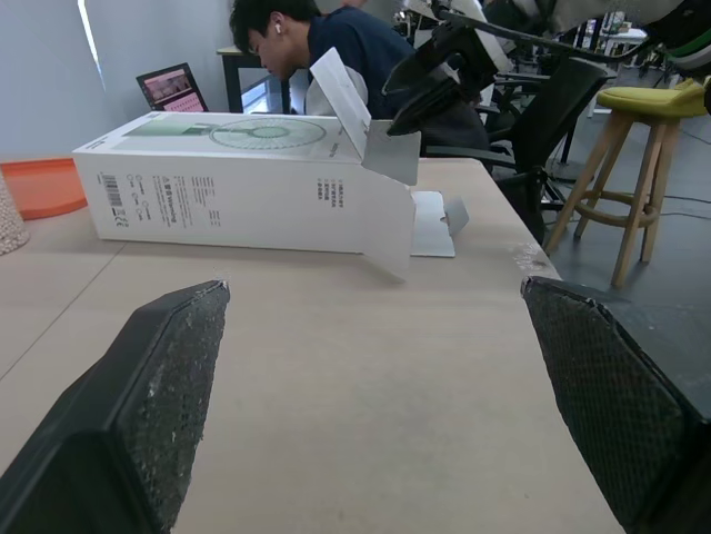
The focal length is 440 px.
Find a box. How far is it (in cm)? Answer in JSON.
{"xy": [290, 183], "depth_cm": 36.1}
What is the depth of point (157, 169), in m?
0.358
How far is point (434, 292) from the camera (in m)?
0.347
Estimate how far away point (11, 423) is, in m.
0.229
